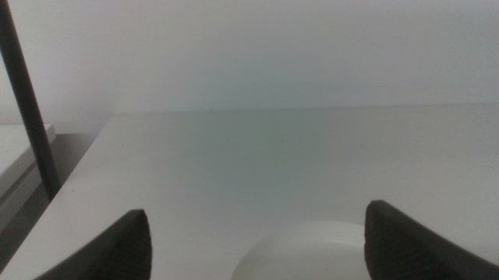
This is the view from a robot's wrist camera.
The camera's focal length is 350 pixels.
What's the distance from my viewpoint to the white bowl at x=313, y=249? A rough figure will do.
In camera coordinates, the white bowl at x=313, y=249 has a depth of 36 centimeters.

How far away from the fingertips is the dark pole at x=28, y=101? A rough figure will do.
The gap between the jaw tips and the dark pole at x=28, y=101 is about 41 centimeters.

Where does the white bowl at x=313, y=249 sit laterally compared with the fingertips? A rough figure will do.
For the fingers to line up with the white bowl at x=313, y=249, the hand should shift 6 centimeters right.

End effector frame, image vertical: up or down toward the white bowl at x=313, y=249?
For the fingers to point right at the white bowl at x=313, y=249, the wrist-cam view says move down.

